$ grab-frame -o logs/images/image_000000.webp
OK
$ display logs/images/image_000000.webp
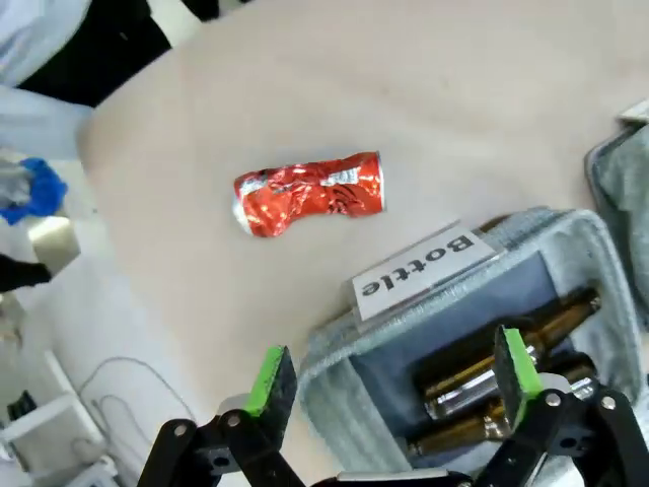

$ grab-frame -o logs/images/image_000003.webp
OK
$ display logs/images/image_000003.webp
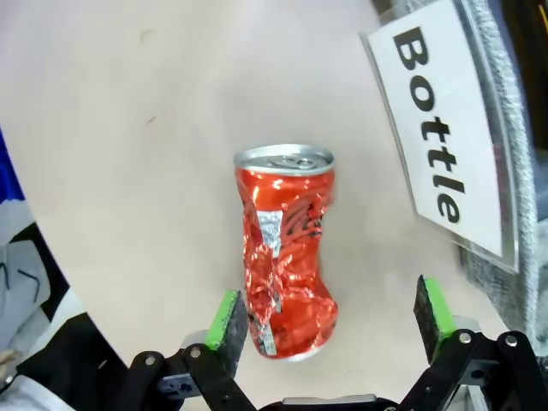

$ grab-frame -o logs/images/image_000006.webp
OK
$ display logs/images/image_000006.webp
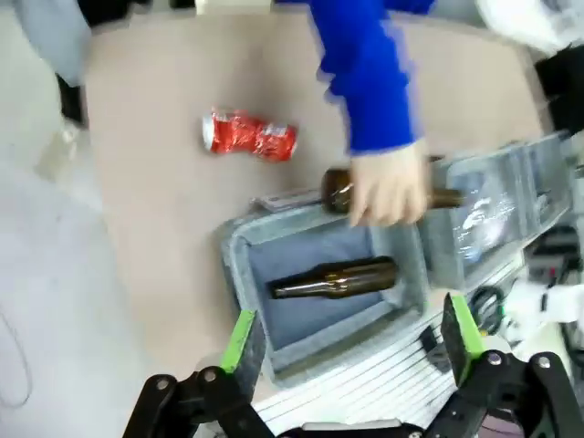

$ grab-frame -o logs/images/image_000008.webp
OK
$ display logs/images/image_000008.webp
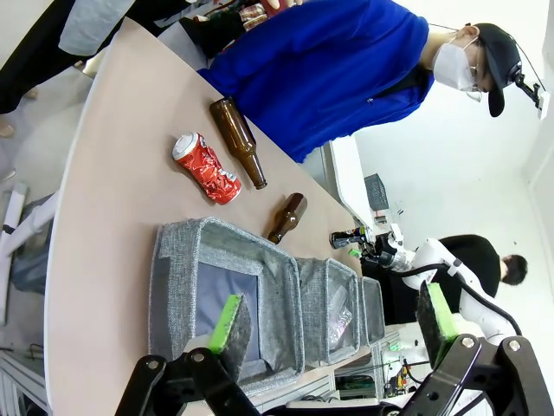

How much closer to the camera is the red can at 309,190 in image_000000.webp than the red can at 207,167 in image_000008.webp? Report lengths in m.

0.178

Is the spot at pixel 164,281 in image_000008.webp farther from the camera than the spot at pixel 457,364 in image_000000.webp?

yes

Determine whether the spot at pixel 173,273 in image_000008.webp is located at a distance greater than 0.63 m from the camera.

no

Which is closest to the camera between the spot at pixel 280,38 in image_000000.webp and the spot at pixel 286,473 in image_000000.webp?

spot at pixel 286,473 in image_000000.webp

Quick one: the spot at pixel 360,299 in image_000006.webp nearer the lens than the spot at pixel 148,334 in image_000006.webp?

no

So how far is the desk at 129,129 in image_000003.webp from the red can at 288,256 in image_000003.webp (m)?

0.133

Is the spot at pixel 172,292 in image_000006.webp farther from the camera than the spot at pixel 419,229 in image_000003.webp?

yes

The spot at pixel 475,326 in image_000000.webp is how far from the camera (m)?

0.317

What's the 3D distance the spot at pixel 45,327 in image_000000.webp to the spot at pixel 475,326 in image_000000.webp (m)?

1.251

